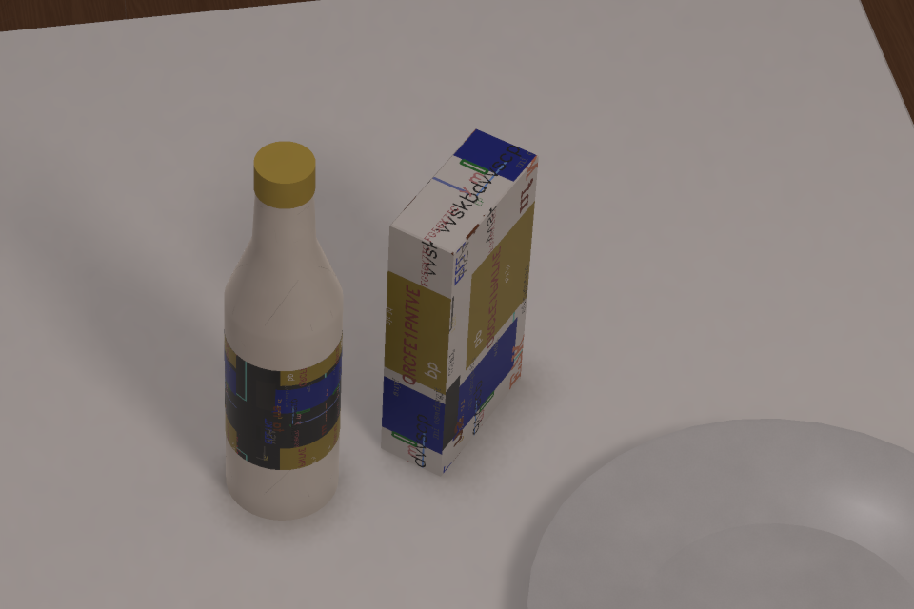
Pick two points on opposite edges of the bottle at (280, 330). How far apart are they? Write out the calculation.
Physical size ≈ 5.9 cm
Edges: (224, 330), (342, 330)
Apparent size = 342 - 224 = 118 px
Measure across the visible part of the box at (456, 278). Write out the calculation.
Physical size ≈ 18.8 cm
Edges: (441, 475), (468, 136)
Apparent size = sqrt((468 - 441)^2 + (475 - 136)^2) = 340 px
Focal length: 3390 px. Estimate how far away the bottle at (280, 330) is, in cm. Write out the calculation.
Depth = focal length * physical size / apparent size = 3390 * 5.9 / 118 = 169.5 cm
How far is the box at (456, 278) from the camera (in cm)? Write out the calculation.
Depth = focal length * physical size / apparent size = 3390 * 18.8 / 340 = 187.4 cm
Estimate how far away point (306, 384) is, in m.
1.711
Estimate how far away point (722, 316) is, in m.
1.900
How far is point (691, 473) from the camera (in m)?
1.797
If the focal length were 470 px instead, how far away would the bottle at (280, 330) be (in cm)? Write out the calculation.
Depth = focal length * physical size / apparent size = 470 * 5.9 / 118 = 23.5 cm
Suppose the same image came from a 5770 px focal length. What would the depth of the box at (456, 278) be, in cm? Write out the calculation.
Depth = focal length * physical size / apparent size = 5770 * 18.8 / 340 = 319.0 cm
